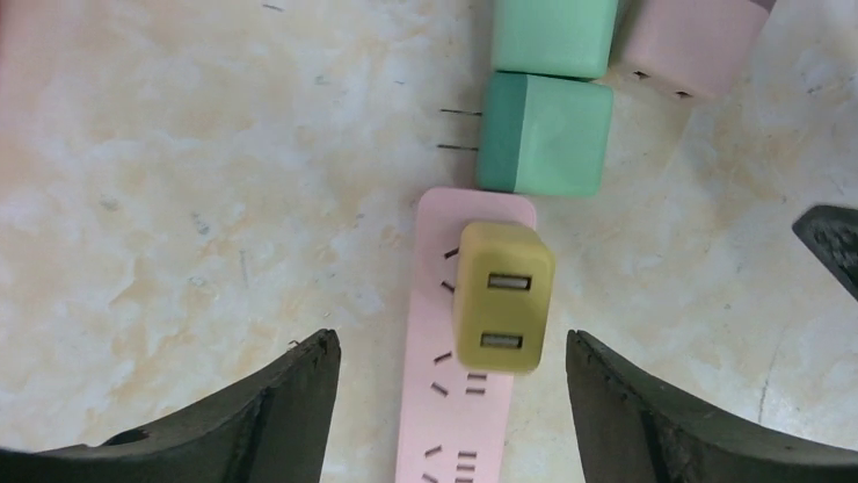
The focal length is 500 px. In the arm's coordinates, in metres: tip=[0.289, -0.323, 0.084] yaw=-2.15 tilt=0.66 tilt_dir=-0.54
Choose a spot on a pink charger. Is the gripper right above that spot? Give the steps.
Pink charger: pixel (684, 47)
Where the gripper would land: (452, 343)
Error right in the picture ≈ 0.077 m
Error up in the picture ≈ 0.092 m
Picture right, in the arm's axes = (cos(yaw), sin(yaw)) = (cos(-2.15), sin(-2.15)) = (-0.547, -0.837)
Picture up, in the arm's axes = (-sin(yaw), cos(yaw)) = (0.837, -0.547)
Move = error right × picture right + error up × picture up = 0.077 × (-0.547, -0.837) + 0.092 × (0.837, -0.547) = (0.035, -0.115) m
Goal = tip + move = (0.289, -0.323) + (0.035, -0.115) = (0.324, -0.438) m
Length of the move = √(0.035² + (-0.115)²) = 0.120 m
Lined up (within 0.02 m)? 0.120 ≥ 0.02, so no
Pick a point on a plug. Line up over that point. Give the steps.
Plug: pixel (503, 287)
Where the gripper would land: (452, 343)
Error right in the picture ≈ 0.015 m
Error up in the picture ≈ 0.017 m
Picture right, in the arm's axes = (cos(yaw), sin(yaw)) = (cos(-2.15), sin(-2.15)) = (-0.547, -0.837)
Picture up, in the arm's axes = (-sin(yaw), cos(yaw)) = (0.837, -0.547)
Move = error right × picture right + error up × picture up = 0.015 × (-0.547, -0.837) + 0.017 × (0.837, -0.547) = (0.006, -0.022) m
Goal = tip + move = (0.289, -0.323) + (0.006, -0.022) = (0.295, -0.345) m
Length of the move = √(0.006² + (-0.022)²) = 0.023 m
Lined up before the move (within 0.02 m)? 0.023 ≥ 0.02, so no
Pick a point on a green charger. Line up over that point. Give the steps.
Green charger: pixel (547, 113)
Where the gripper would land: (452, 343)
Error right in the picture ≈ 0.032 m
Error up in the picture ≈ 0.070 m
Picture right, in the arm's axes = (cos(yaw), sin(yaw)) = (cos(-2.15), sin(-2.15)) = (-0.547, -0.837)
Picture up, in the arm's axes = (-sin(yaw), cos(yaw)) = (0.837, -0.547)
Move = error right × picture right + error up × picture up = 0.032 × (-0.547, -0.837) + 0.070 × (0.837, -0.547) = (0.041, -0.065) m
Goal = tip + move = (0.289, -0.323) + (0.041, -0.065) = (0.330, -0.388) m
Length of the move = √(0.041² + (-0.065)²) = 0.077 m
Lined up before the move (within 0.02 m)? 0.077 ≥ 0.02, so no
